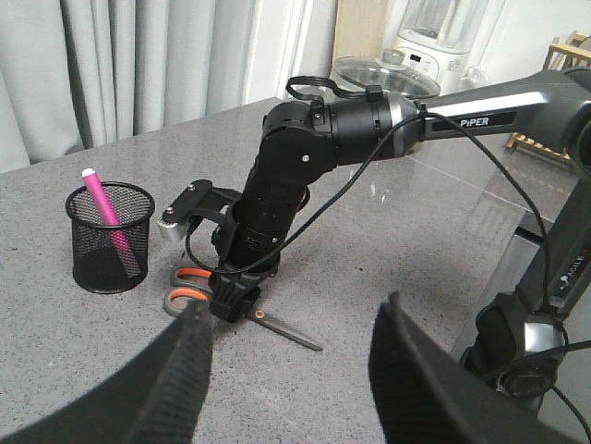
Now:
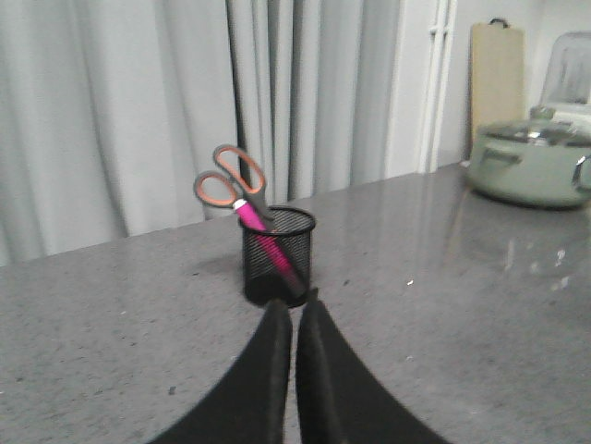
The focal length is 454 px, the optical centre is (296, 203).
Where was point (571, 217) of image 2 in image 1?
[399, 166]
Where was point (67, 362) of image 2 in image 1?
out of view
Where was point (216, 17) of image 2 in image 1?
out of view
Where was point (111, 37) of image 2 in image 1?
out of view
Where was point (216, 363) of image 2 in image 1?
[33, 370]
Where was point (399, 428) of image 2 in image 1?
on the gripper
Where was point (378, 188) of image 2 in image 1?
[234, 117]
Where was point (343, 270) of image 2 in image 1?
hidden
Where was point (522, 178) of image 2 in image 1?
hidden
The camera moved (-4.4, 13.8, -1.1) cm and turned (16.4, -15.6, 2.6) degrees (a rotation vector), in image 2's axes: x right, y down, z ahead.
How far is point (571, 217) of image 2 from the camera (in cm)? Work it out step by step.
Same point in image 1: (399, 166)
Lens distortion: small
Without the rotation = (399, 166) rotated by (-16.4, 15.6, -2.6) degrees = (546, 293)
Parallax in y = 293 - 217 = 76 px
Pixels from centre = 293 - 203 = 90 px
Depth = (focal length * move down - pixels from centre * move ahead) / parallax = (454 * 13.8 - 90 * (-1.1)) / 76 = (6265.2 - (-99)) / 76 = 6364.2 / 76 = 83.7 cm
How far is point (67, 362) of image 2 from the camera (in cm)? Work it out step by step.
Same point in image 1: out of view, so can't triangulate
Estimated depth ≈ 42.3 cm
